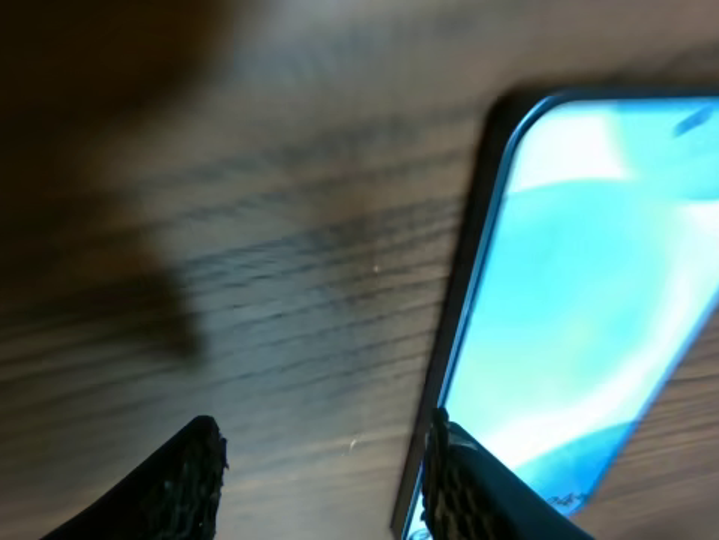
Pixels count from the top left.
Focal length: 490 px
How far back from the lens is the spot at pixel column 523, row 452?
15.3 centimeters
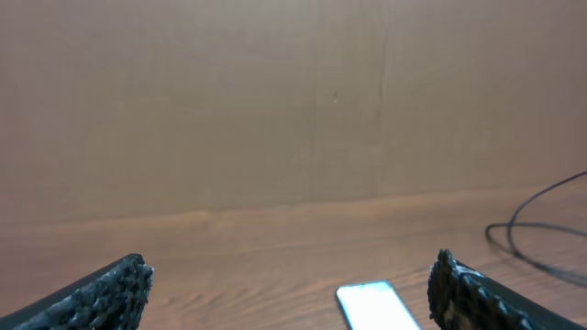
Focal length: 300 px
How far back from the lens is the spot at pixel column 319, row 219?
60.2 centimeters
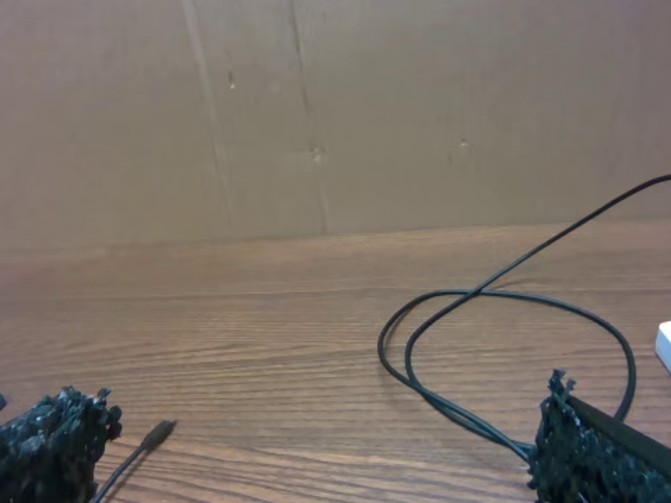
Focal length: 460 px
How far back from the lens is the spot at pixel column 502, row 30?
51.4 centimeters
